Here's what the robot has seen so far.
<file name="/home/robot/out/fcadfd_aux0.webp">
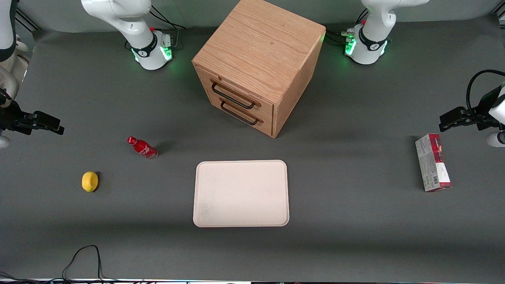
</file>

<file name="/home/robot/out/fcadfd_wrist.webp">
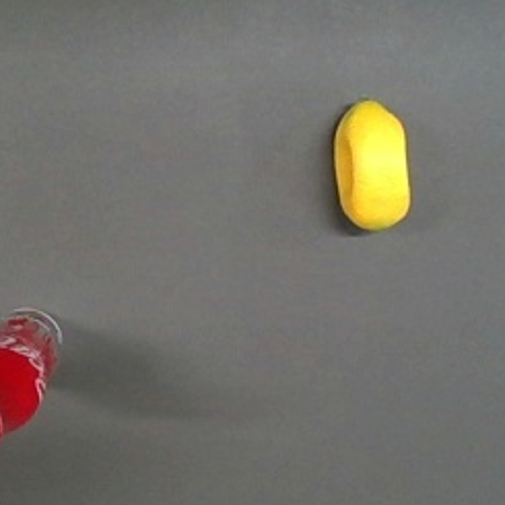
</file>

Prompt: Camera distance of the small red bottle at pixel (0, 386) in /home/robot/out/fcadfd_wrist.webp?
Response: The camera is separated from the small red bottle at pixel (0, 386) in /home/robot/out/fcadfd_wrist.webp by 17.3in.

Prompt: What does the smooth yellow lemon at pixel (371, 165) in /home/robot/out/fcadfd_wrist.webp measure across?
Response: A gripper closing on the smooth yellow lemon at pixel (371, 165) in /home/robot/out/fcadfd_wrist.webp needs an opening of about 2.0in.

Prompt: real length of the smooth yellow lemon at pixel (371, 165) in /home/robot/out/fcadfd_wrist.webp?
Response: The real-world length of the smooth yellow lemon at pixel (371, 165) in /home/robot/out/fcadfd_wrist.webp comes to approximately 3.5in.

